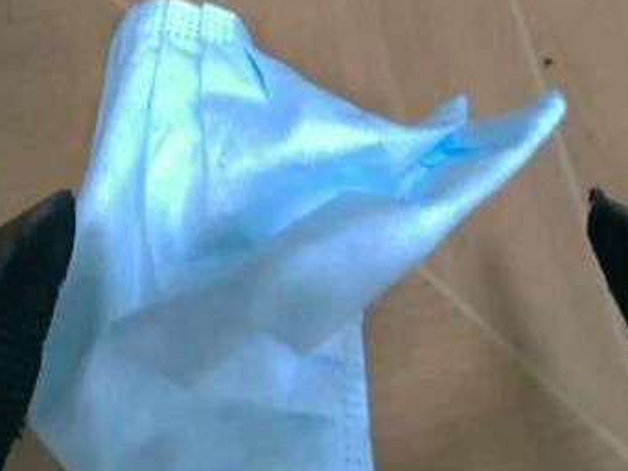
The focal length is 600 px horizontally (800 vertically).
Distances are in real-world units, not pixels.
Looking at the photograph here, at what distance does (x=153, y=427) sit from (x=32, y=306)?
0.051 m

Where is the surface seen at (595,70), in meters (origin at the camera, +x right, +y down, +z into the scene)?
(0.101, -0.045, 0.221)

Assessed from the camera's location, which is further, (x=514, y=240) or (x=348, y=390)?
(x=514, y=240)

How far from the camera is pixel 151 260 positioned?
0.149 metres

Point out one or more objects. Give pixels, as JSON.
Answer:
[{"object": "pale blue tissue", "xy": [255, 328]}]

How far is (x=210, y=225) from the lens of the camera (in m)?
0.151

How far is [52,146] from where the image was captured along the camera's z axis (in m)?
0.174

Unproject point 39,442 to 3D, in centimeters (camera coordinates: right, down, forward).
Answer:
(-7.2, 4.1, 15.1)

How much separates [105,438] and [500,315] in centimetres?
11.6

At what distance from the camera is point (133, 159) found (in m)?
0.150

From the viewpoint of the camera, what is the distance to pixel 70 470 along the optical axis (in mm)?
138

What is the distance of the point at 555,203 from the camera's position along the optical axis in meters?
0.200

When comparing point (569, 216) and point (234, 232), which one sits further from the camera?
point (569, 216)

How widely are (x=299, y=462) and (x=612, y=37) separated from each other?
0.557 ft

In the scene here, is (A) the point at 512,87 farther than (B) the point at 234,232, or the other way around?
(A) the point at 512,87

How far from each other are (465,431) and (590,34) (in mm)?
127

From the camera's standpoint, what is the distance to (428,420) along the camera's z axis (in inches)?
6.70

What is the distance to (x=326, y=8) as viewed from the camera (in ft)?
0.680
